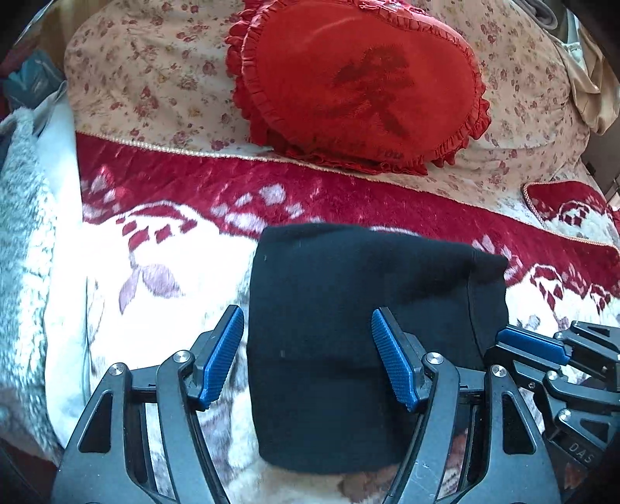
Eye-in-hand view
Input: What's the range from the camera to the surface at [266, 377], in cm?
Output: 12 cm
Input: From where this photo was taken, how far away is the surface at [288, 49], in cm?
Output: 21 cm
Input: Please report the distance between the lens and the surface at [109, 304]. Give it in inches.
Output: 7 in
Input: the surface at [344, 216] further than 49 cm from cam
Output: No
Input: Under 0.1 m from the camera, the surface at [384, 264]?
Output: No
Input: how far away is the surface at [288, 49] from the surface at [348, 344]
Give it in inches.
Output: 13 in
